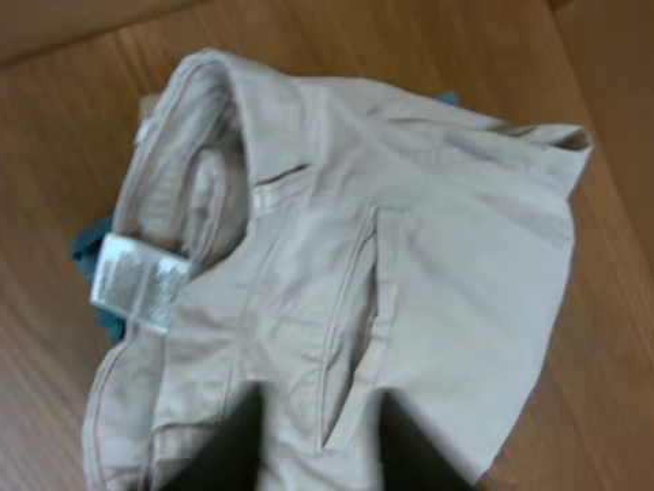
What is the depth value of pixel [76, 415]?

30.9 cm

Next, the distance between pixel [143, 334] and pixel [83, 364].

12.3 cm

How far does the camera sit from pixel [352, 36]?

38.3 cm

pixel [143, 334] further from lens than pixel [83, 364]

No

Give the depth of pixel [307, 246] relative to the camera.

22.8 cm

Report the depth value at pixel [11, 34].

30.2 cm

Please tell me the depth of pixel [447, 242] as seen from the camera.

23.9 cm

